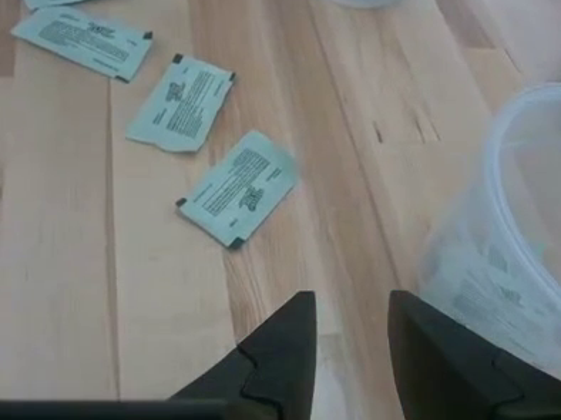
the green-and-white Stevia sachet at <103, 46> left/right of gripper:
left
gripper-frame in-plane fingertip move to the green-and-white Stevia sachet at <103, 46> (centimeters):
left: 11.9 and up: 6.1
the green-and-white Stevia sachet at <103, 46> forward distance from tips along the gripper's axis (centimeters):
16.4
